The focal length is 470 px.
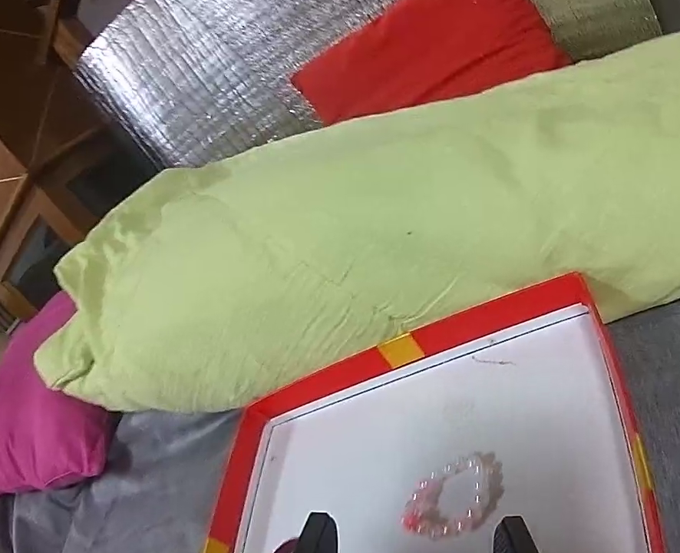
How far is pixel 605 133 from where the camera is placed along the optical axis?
23.2 centimetres

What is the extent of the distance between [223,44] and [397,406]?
80.2 cm

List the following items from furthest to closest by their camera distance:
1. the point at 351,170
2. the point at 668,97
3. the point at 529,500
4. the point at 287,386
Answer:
the point at 287,386 > the point at 351,170 > the point at 668,97 > the point at 529,500

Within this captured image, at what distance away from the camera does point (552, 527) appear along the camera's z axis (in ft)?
0.550

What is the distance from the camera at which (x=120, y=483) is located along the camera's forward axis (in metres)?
0.540

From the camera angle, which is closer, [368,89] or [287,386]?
[287,386]

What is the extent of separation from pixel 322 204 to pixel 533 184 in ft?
0.436

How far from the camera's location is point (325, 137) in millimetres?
407

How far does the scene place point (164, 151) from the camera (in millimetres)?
968

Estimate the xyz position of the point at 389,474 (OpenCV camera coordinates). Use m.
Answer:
(0.027, 0.113, 0.252)

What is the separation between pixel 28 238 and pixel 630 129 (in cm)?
107.2

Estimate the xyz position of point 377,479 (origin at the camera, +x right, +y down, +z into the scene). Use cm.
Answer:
(2.1, 11.7, 25.5)

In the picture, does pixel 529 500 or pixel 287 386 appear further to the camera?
pixel 287 386

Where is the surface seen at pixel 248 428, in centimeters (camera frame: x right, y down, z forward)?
(-7.4, 11.4, 35.0)

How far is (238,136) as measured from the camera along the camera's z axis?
934mm

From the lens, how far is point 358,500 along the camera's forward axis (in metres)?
0.252

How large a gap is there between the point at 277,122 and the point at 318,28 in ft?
0.680

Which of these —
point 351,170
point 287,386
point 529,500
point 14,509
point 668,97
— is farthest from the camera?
point 14,509

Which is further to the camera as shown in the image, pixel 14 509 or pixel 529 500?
pixel 14 509

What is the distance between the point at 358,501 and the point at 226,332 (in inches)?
6.37

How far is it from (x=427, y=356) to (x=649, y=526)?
0.601ft

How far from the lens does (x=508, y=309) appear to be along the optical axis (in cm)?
26.6

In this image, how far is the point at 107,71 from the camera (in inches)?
33.97
